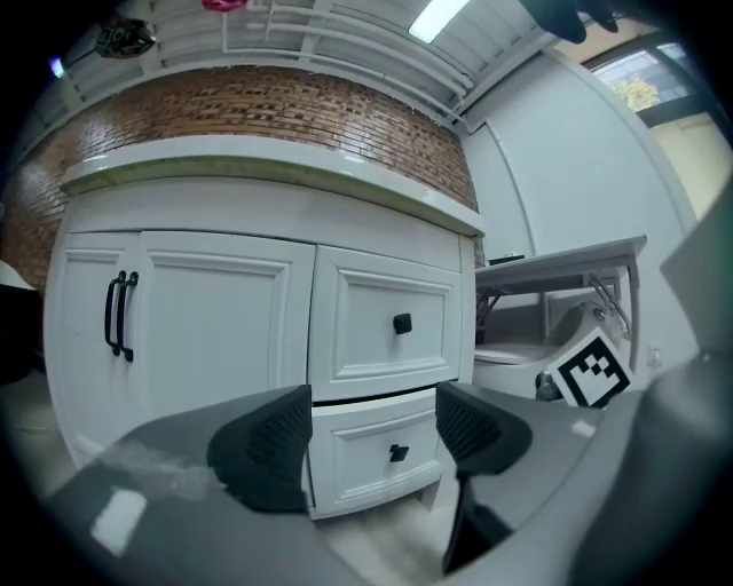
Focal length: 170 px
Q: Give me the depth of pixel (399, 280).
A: About 0.279 meters
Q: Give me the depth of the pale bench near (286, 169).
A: About 0.203 meters
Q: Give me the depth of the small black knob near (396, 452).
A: About 0.228 meters
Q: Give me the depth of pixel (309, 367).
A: About 0.216 meters
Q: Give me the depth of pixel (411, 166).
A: About 0.942 meters
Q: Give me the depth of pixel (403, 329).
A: About 0.261 meters
